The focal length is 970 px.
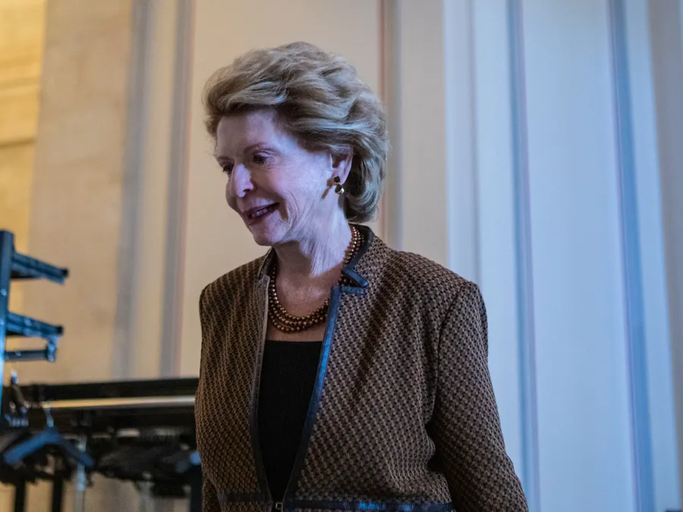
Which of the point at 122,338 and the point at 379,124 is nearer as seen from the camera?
the point at 379,124

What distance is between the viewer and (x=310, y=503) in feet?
5.18

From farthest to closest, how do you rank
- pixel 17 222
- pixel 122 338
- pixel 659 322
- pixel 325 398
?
pixel 17 222
pixel 122 338
pixel 659 322
pixel 325 398

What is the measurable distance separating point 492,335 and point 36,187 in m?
1.82

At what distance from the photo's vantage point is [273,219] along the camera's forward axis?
1.71 meters

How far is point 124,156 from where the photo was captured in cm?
340

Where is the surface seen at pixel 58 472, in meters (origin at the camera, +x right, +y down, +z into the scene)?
(-0.88, 0.68, 3.01)

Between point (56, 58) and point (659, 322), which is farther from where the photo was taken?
point (56, 58)

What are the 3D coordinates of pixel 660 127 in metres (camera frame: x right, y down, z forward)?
(0.89, -0.36, 2.76)

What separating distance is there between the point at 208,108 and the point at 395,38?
1234 millimetres

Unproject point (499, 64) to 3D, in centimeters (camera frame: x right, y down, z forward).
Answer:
(47, -57, 289)

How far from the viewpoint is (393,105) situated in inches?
113

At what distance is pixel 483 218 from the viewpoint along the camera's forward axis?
2708 mm

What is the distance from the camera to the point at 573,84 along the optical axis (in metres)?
2.90

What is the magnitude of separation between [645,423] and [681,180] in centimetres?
67

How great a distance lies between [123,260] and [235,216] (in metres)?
0.48

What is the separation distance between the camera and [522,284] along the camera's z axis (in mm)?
2751

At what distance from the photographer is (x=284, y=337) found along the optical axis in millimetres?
1761

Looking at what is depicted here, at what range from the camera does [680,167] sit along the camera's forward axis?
2.70m

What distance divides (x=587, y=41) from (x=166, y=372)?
5.43 ft

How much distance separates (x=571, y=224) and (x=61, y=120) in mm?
1910

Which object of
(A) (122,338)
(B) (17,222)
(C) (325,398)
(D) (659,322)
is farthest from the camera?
(B) (17,222)

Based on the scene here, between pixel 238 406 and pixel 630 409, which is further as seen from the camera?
pixel 630 409
